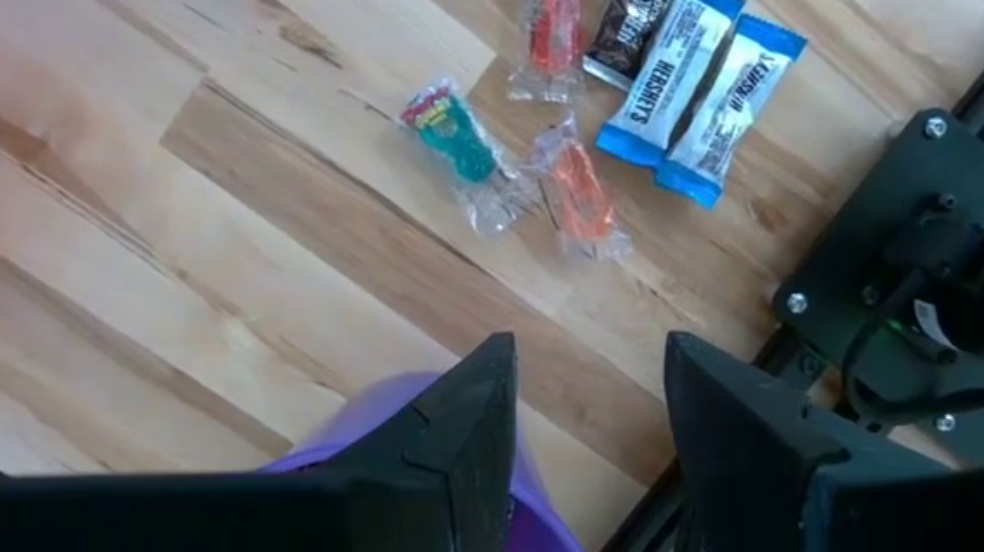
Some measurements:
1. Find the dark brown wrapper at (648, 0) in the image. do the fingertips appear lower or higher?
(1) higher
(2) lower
2
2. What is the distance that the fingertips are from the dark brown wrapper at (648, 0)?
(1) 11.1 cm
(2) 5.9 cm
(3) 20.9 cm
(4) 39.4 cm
3
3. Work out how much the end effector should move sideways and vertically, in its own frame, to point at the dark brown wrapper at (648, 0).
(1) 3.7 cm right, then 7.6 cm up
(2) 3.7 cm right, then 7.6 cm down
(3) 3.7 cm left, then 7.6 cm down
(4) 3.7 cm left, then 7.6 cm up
1
